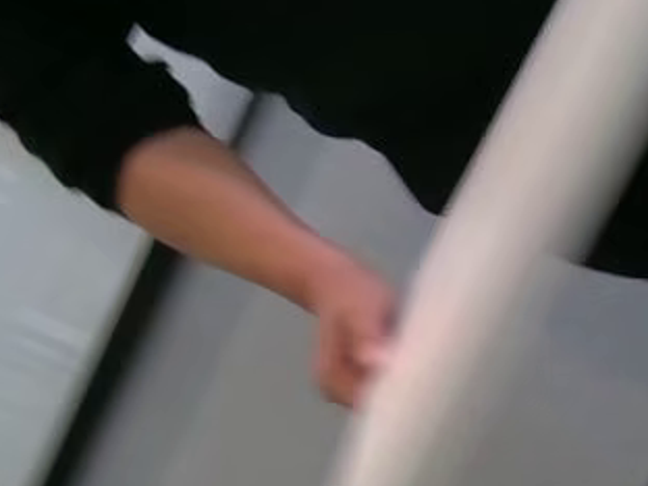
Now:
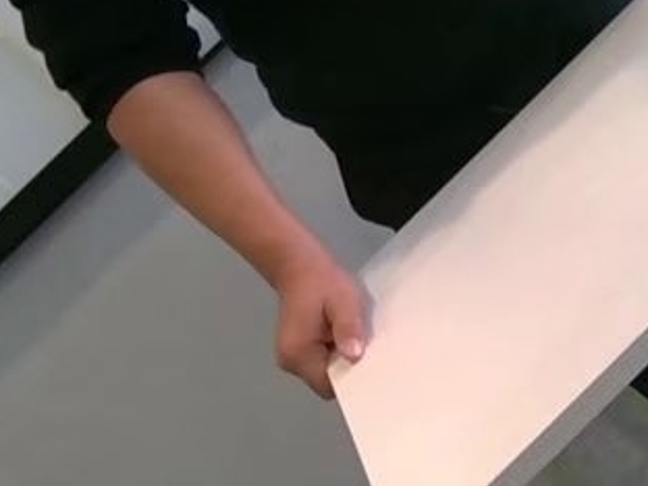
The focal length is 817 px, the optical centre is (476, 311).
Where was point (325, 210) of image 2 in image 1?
[414, 219]
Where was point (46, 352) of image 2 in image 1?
[195, 440]
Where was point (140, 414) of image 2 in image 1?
[300, 474]
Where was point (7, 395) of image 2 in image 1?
out of view
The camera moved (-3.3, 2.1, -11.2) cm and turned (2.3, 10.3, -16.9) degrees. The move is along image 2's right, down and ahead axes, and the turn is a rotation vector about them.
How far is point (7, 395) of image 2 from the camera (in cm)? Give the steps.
Match in image 1: out of view, so can't triangulate
Estimated depth ≈ 138.4 cm
